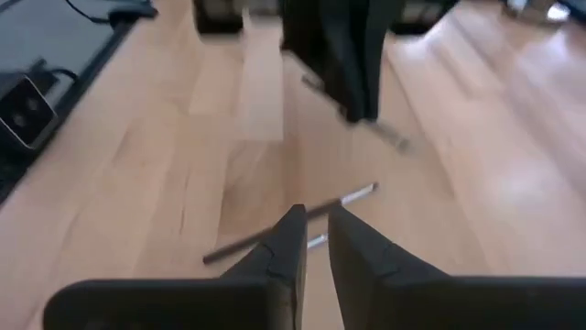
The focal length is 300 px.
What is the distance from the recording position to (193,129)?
0.267 meters

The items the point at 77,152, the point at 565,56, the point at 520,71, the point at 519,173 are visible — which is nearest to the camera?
the point at 77,152

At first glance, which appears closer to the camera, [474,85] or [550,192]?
[550,192]

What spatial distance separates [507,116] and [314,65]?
251mm

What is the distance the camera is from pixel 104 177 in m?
0.226

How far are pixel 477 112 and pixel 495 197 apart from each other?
0.392 feet

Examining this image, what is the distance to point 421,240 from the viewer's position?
210 millimetres

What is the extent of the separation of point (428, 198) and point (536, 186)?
0.104m

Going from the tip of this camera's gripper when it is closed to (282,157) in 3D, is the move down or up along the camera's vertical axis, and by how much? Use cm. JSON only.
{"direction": "up", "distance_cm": 2.7}

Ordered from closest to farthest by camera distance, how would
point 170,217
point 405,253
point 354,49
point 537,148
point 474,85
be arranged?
point 405,253 → point 354,49 → point 170,217 → point 537,148 → point 474,85

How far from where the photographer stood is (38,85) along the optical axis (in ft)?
0.781

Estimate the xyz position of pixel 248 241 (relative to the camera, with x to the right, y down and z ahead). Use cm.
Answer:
(-2.8, 5.0, 19.9)

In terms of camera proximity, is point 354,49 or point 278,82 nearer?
point 354,49

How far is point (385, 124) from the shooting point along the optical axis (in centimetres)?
29.2

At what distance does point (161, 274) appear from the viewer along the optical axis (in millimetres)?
181

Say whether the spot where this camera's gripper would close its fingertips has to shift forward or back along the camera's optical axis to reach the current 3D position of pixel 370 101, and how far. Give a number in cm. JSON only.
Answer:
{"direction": "forward", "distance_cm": 6.3}

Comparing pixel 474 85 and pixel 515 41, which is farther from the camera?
pixel 515 41

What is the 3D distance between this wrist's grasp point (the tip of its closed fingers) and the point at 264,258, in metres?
0.047

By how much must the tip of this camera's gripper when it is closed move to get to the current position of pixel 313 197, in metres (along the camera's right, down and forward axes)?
(0.007, 0.005, 0.118)

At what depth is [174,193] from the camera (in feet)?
0.722

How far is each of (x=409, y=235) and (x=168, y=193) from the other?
0.584 ft

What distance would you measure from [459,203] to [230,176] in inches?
7.17

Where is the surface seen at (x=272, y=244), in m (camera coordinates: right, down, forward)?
(-0.004, 0.019, 0.072)

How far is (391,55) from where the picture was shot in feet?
1.269

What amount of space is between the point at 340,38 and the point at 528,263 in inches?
7.84

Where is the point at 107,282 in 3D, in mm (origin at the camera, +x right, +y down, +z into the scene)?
(-21, 13, 34)

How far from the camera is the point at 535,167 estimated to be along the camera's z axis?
0.879 ft
